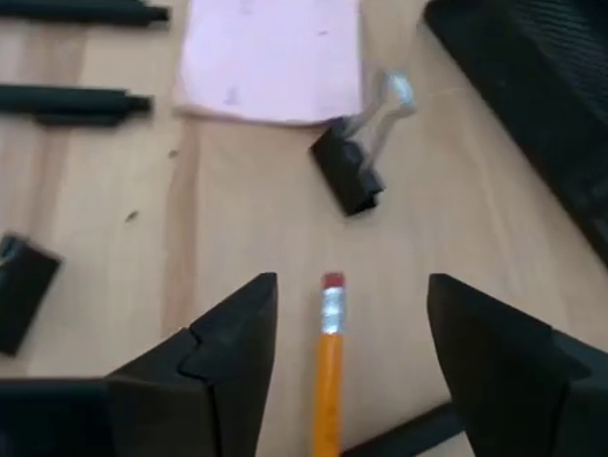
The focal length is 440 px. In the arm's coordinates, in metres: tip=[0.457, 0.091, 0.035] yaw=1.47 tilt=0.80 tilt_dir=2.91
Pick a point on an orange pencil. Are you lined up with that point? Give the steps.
Orange pencil: pixel (328, 363)
Where the gripper would land if lowered vertically: (327, 318)
Offset right in the image ≈ -0.001 m
Offset up in the image ≈ -0.014 m
Image right, in the arm's axes = (cos(yaw), sin(yaw)) = (cos(1.47), sin(1.47)) = (0.101, 0.995)
Image up, in the arm's axes = (-sin(yaw), cos(yaw)) = (-0.995, 0.101)
Move = offset right × image right + offset up × image up = -0.001 × (0.101, 0.995) + (-0.014) × (-0.995, 0.101) = (0.014, -0.002) m
Target = tip + move = (0.457, 0.091) + (0.014, -0.002) = (0.471, 0.089) m
Distance to move = √(0.014² + (-0.002)²) = 0.014 m
Lined up (within 0.02 m)? 0.014 < 0.02, so yes
